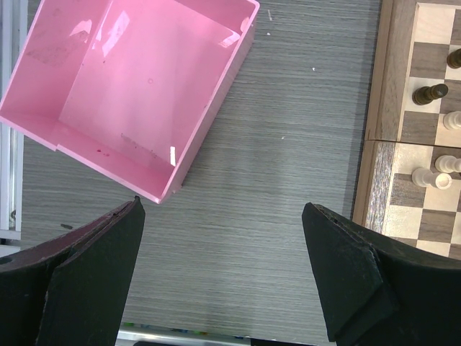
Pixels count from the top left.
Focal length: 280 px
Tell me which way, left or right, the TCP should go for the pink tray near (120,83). left
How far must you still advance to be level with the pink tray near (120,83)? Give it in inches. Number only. 6.6
